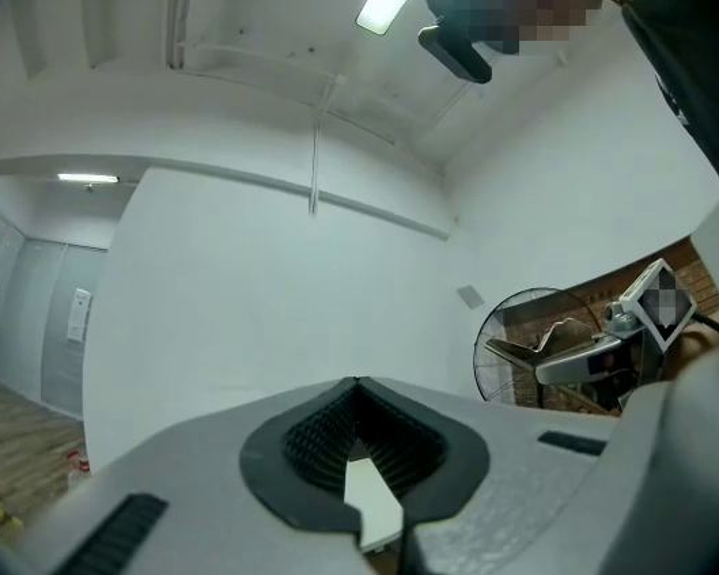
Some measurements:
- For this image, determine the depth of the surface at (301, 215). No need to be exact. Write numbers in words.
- One hundred thirteen centimetres.
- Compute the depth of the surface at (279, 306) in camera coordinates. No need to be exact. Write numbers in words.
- Ninety-two centimetres.
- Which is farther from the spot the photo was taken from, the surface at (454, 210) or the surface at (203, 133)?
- The surface at (454, 210).
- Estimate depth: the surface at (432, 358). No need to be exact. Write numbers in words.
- One hundred twenty-nine centimetres.
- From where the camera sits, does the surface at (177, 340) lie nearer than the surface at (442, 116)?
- Yes.
